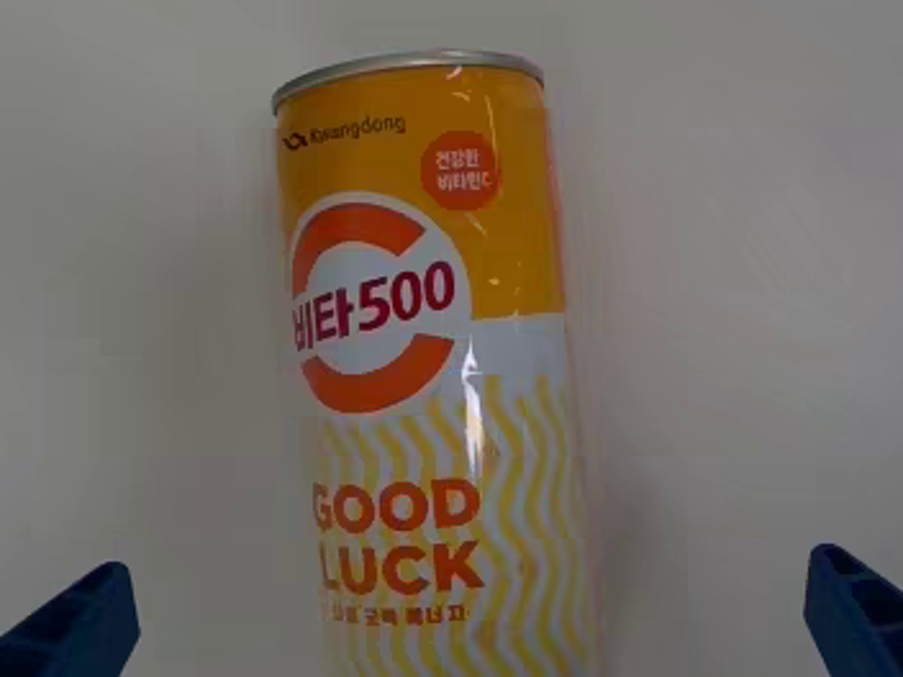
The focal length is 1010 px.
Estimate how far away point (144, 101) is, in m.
0.23
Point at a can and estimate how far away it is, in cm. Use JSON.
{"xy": [439, 447], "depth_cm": 16.6}
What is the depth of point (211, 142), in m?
0.23
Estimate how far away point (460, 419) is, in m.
0.17
